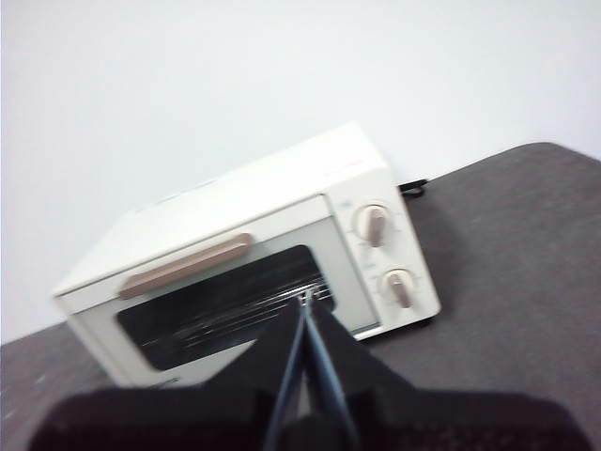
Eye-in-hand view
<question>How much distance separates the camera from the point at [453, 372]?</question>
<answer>41.0 centimeters</answer>
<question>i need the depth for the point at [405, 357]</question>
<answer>44.9 centimeters</answer>
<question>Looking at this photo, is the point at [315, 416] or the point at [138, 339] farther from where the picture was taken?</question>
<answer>the point at [138, 339]</answer>
